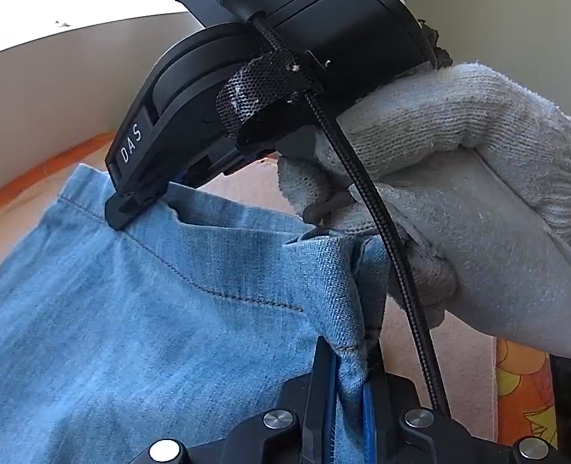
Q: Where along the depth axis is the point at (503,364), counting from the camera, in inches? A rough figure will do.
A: 8 inches
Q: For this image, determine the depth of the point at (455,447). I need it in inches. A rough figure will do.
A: 2 inches
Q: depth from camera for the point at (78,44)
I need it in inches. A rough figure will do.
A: 17 inches
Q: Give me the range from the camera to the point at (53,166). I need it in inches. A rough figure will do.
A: 17 inches
